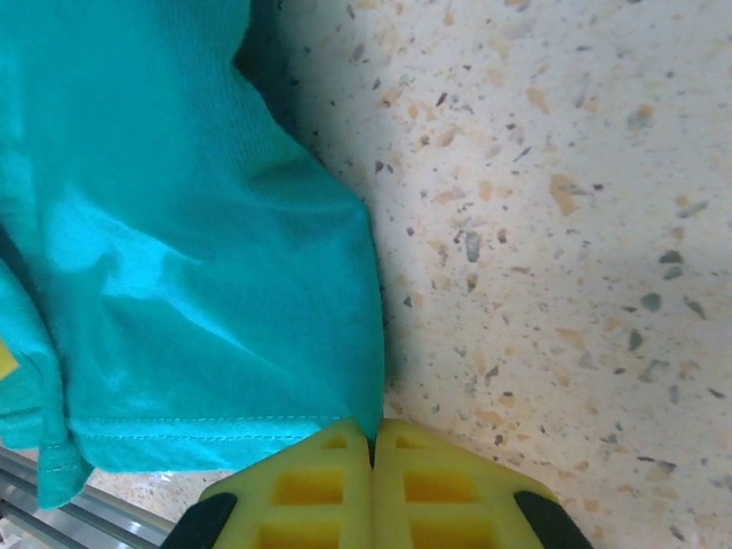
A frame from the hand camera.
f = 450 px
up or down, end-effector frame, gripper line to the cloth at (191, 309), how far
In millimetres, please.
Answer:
21 mm up.
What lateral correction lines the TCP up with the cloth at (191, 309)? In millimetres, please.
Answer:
42 mm left.
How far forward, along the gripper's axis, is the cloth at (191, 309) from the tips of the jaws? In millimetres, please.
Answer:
Around 21 mm.
